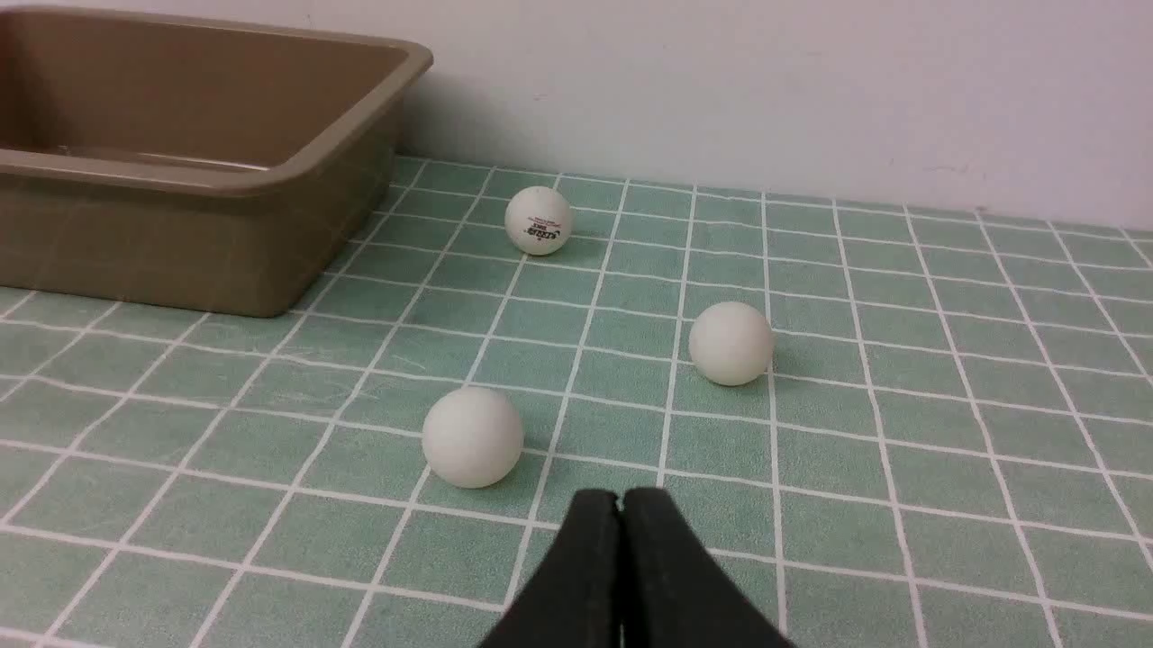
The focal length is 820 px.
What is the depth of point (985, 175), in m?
0.564
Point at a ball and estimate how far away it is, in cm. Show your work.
Location: (730, 336)
Opposite edges: (689, 343), (773, 343)
Size in the image = 773 - 689 = 84 px
Physical size ~ 3.9 cm
Distance from the camera = focal length * physical size / size in the image = 820 * 3.9 / 84 = 38.1 cm
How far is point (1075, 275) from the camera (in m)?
0.511
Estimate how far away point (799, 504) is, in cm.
33.9
